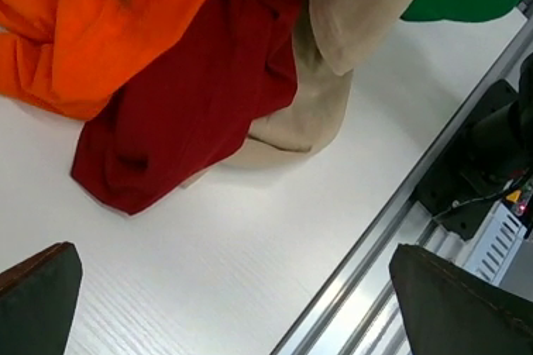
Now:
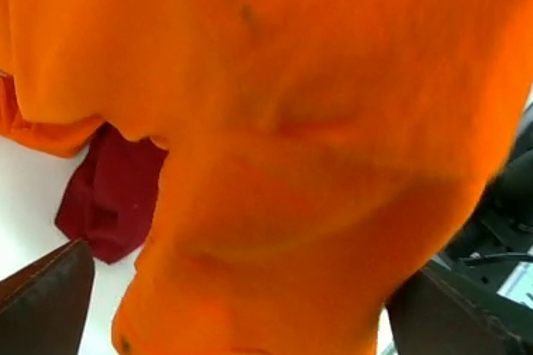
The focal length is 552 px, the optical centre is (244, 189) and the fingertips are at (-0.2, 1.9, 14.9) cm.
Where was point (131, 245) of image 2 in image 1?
[160, 192]
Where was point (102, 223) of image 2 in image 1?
[126, 173]
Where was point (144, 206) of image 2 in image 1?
[174, 153]
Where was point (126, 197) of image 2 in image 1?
[155, 145]
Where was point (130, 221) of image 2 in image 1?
[159, 169]
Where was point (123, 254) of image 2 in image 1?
[150, 201]
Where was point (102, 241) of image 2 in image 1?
[126, 191]
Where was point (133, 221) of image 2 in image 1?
[162, 169]
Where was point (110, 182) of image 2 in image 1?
[135, 130]
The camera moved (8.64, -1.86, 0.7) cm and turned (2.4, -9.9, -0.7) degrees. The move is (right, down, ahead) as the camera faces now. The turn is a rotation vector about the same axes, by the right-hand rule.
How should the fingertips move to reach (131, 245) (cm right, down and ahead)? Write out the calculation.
Same point in image 1: (160, 192)
Lens distortion: small
With the camera's turn undone = (160, 192) rotated by (-2.4, 9.9, 0.7) degrees = (256, 215)
Parallax in x = 256 - 131 = 125 px
Pixels from centre = 256 - 244 = 12 px
Depth = (focal length · move right - pixels from centre · move ahead) / parallax = (552 · 8.64 - 12 · 0.7) / 125 = (4769.28 - 8.4) / 125 = 4760.88 / 125 = 38.1 cm
Right of the camera = (x - centre x) · depth / focal length = (131 - 244) · 38.1 / 552 = -7.8 cm
Down from the camera = (y - centre y) · depth / focal length = (245 - 189) · 38.1 / 552 = 3.9 cm
From the fingertips = (right, down, depth) - fingertips = (-7.8, 3.9, 38.1) - (-0.2, 1.9, 14.9) = (-7.6, 2.0, 23.2) cm
Between the fingers? no
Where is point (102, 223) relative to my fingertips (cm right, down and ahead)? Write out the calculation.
Same point in image 1: (126, 173)
Lens distortion: small
With the camera's turn undone = (126, 173) rotated by (-2.4, 9.9, 0.7) degrees = (223, 195)
Parallax in x = 223 - 102 = 121 px
Pixels from centre = 223 - 244 = -21 px
Depth = (focal length · move right - pixels from centre · move ahead) / parallax = (552 · 8.64 - (-21) · 0.7) / 121 = (4769.28 - (-14.7)) / 121 = 4783.98 / 121 = 39.5 cm
Right of the camera = (x - centre x) · depth / focal length = (102 - 244) · 39.5 / 552 = -10.2 cm
Down from the camera = (y - centre y) · depth / focal length = (223 - 189) · 39.5 / 552 = 2.4 cm
From the fingertips = (right, down, depth) - fingertips = (-10.2, 2.4, 39.5) - (-0.2, 1.9, 14.9) = (-10.0, 0.5, 24.6) cm
Between the fingers? no
